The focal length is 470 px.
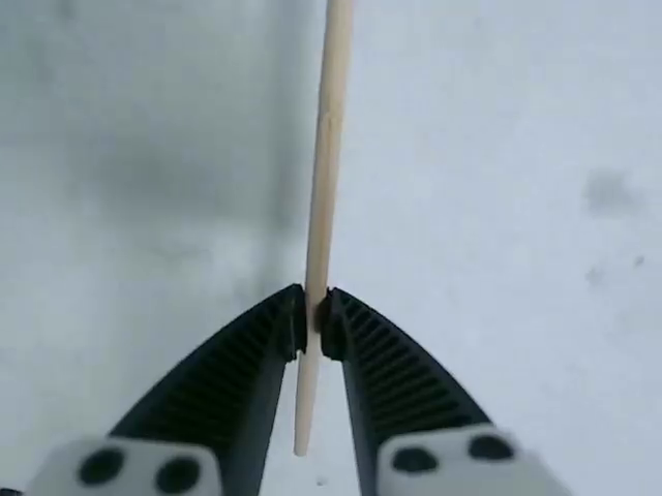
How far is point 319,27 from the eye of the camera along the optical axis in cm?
12.8

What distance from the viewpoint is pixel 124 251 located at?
16.1 cm

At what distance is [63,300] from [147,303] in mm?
31

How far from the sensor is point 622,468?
0.183 meters

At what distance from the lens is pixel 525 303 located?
15.7 cm

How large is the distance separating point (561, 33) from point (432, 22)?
0.111 feet

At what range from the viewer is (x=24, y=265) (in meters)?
0.164

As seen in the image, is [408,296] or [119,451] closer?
[119,451]

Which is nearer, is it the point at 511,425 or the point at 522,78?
the point at 522,78

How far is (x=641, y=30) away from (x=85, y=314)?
0.650 ft

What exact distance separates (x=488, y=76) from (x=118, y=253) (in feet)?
0.430

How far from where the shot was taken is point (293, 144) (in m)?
0.142

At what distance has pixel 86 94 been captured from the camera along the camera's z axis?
140 mm

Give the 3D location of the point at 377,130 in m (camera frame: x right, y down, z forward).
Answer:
(0.010, -0.035, 0.137)

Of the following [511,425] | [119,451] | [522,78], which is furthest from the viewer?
[511,425]

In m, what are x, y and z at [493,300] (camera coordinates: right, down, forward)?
(0.051, 0.018, 0.158)

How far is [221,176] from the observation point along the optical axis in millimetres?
147

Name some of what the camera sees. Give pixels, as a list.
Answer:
- single chopstick [325, 155]
